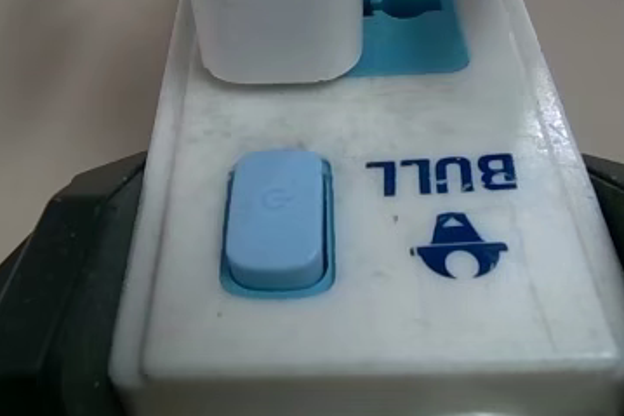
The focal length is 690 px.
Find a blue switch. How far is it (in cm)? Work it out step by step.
Location: (275, 221)
Opposite edges: (225, 222), (331, 222)
Apparent span = 331 − 225 = 106 px
Real span ≈ 1.3 cm
Distance from the camera = focal length × real span ÷ apparent span = 690 × 1.3 ÷ 106 = 8.5 cm
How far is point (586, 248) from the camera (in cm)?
7.7
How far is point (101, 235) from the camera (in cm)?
7.7
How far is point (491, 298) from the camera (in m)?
0.075
